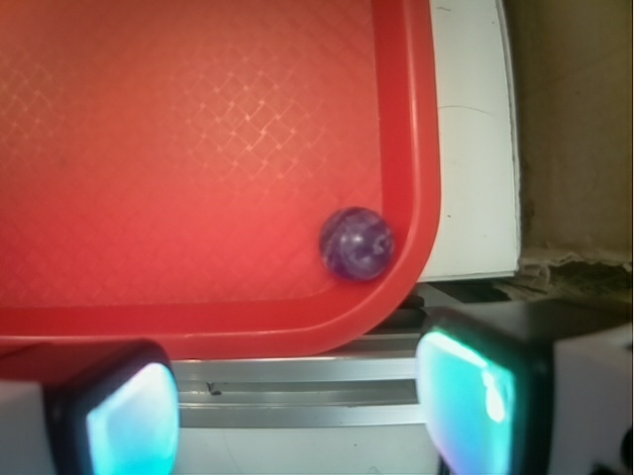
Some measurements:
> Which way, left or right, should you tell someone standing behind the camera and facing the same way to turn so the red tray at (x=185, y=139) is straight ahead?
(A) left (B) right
A
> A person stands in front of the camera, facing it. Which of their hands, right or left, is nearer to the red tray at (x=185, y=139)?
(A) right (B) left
A
